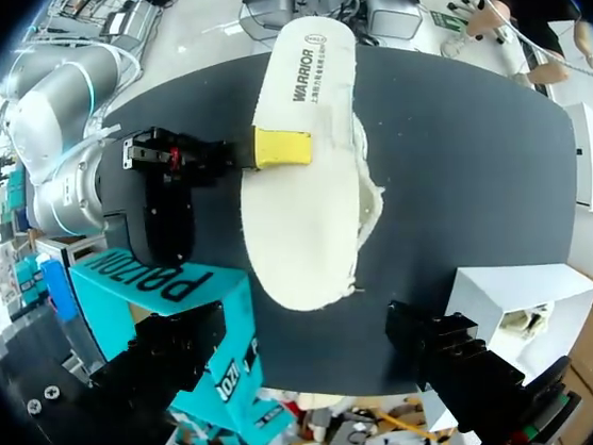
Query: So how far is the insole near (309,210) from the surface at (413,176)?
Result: 21.6 centimetres
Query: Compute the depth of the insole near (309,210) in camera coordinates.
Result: 15.2 centimetres
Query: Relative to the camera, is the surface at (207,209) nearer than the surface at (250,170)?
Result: no
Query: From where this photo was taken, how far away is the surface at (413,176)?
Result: 28.7 centimetres
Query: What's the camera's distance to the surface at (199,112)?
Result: 32.7 centimetres
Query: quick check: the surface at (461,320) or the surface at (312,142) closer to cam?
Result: the surface at (461,320)
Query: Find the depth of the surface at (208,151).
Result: 14.1 centimetres
